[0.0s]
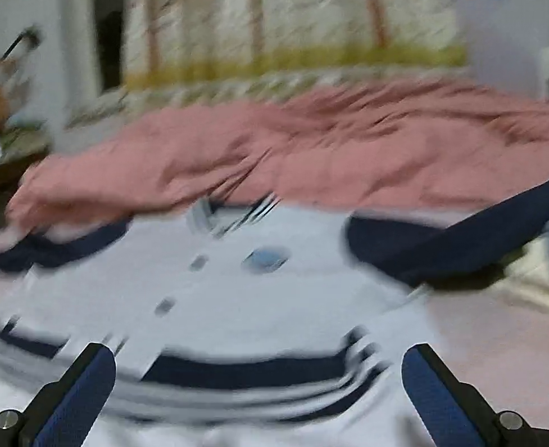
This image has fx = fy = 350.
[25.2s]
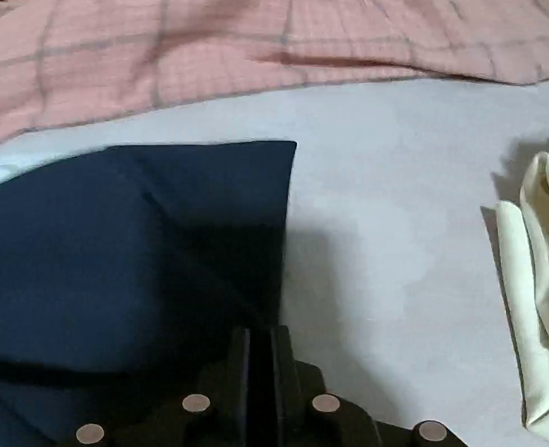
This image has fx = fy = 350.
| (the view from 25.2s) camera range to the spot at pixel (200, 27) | 24.0 centimeters |
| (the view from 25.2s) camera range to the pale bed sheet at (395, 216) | 18.9 centimeters |
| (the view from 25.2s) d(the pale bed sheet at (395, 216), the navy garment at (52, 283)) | 18.9 centimeters |
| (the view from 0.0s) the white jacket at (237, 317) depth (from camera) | 36.0 centimeters |
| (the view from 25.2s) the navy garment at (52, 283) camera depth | 14.6 centimeters |
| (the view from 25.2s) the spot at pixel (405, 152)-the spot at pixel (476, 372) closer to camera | the spot at pixel (476, 372) |
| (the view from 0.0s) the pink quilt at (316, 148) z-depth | 77.3 centimeters |
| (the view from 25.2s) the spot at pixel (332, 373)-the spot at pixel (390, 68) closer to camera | the spot at pixel (332, 373) |
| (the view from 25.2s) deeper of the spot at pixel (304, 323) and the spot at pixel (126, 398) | the spot at pixel (304, 323) |
